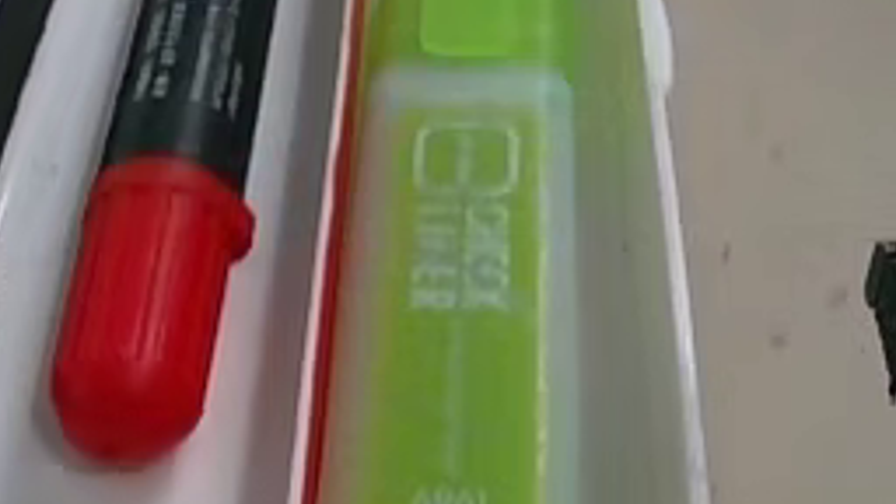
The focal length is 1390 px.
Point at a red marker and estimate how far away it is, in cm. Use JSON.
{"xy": [169, 222], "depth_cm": 15.6}
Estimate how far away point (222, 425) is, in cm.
15.7
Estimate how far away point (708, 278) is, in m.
0.174
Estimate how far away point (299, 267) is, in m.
0.169
